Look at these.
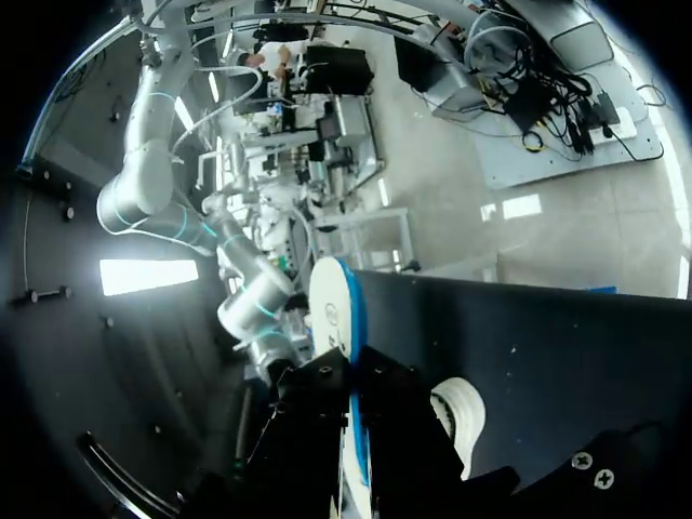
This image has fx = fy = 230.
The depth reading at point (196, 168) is 12.1 feet.
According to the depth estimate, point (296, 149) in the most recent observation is 11.0 feet from the camera.
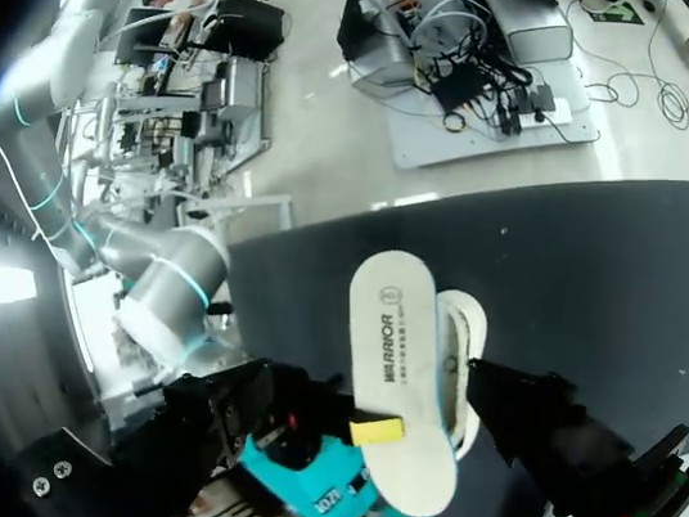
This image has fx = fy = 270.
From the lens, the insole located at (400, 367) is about 0.6 feet away.
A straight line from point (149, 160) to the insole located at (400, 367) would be 13.4 feet long.
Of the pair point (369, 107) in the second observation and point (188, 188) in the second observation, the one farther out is point (188, 188) in the second observation.
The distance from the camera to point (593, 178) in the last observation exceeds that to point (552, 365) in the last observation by 1.2 feet.
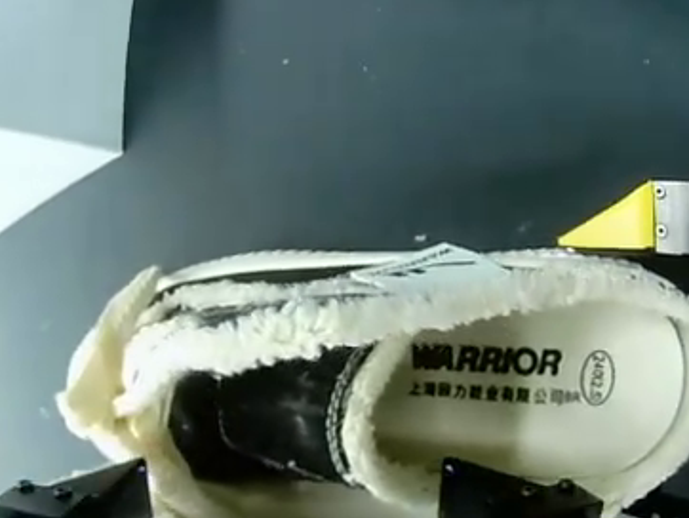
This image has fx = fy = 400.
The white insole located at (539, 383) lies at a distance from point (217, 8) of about 0.8 feet.
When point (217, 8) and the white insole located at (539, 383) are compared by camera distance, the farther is point (217, 8).
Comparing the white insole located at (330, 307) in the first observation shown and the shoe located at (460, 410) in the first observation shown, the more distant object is the shoe.
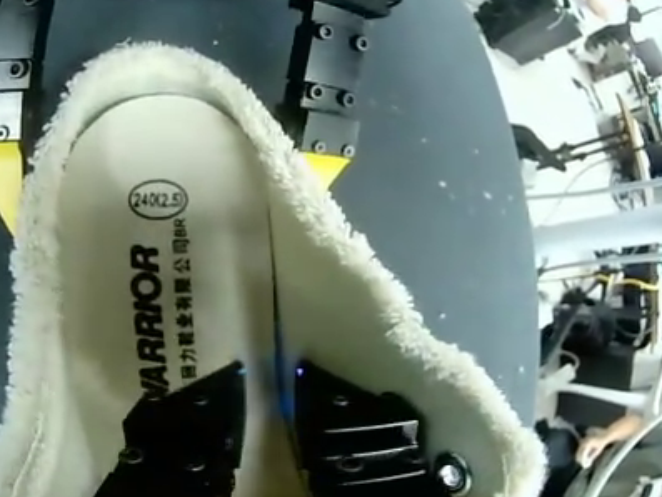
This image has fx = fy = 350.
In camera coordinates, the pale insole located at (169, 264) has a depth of 0.3 feet.
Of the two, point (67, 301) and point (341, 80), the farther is point (341, 80).
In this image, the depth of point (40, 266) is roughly 0.2 feet.
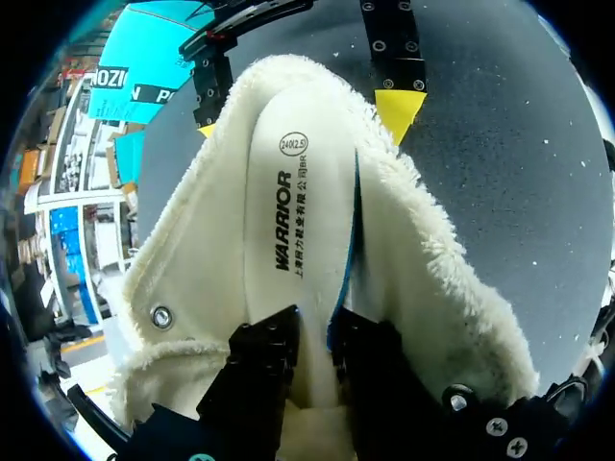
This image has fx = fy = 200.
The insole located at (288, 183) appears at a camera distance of 0.3 feet.
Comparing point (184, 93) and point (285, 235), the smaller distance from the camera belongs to point (285, 235).
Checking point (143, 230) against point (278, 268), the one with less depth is point (278, 268).
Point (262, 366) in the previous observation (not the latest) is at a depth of 0.3 feet.
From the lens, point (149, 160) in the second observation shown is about 9.4 feet away.
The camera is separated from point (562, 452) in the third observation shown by 0.3 feet.
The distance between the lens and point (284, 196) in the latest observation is 0.3 feet.
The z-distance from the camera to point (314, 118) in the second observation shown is 4.5 feet.
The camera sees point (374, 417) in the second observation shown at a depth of 0.6 feet.
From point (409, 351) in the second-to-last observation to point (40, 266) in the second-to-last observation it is 0.3 feet.
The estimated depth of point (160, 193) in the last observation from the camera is 0.7 feet.
